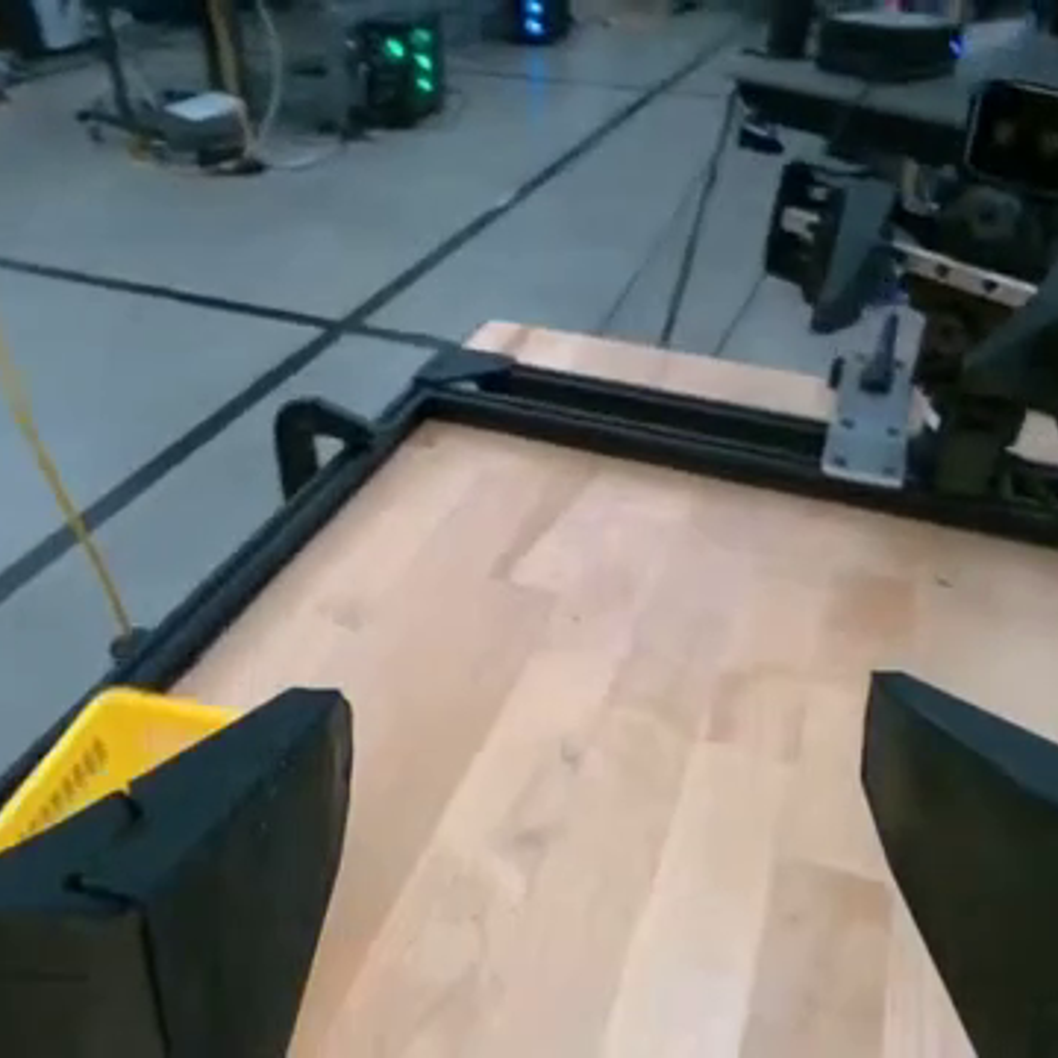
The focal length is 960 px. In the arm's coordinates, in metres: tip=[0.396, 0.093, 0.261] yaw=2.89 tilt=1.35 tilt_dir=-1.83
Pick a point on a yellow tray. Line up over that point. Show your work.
Yellow tray: pixel (133, 730)
Spot straight below the gripper: below the picture
Gap right in the picture ≈ -0.167 m
Gap up in the picture ≈ 0.206 m
Picture right, in the arm's axes = (cos(yaw), sin(yaw)) = (cos(2.89), sin(2.89)) = (-0.969, 0.249)
Picture up, in the arm's axes = (-sin(yaw), cos(yaw)) = (-0.249, -0.969)
Move = gap right · picture right + gap up · picture up = -0.167 · (-0.969, 0.249) + 0.206 · (-0.249, -0.969) = (0.111, -0.241) m
Target = tip + move = (0.396, 0.093) + (0.111, -0.241) = (0.507, -0.148) m
Distance to move = √(0.111² + (-0.241)²) = 0.265 m
Lined up to begin with (within 0.02 m)? 0.265 ≥ 0.02, so no
